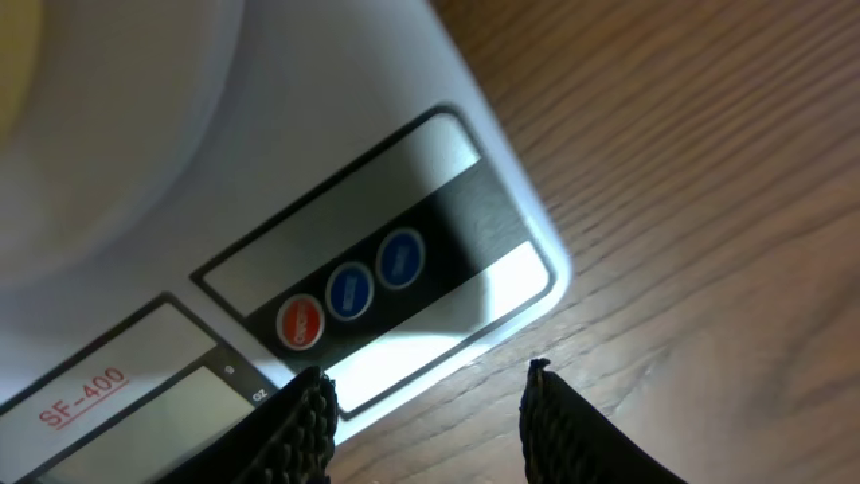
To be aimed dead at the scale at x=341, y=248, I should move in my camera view up.
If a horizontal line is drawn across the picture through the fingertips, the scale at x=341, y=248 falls above it.
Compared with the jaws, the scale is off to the left.
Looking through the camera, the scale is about 0.098m away.
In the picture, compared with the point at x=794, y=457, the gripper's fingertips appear higher.
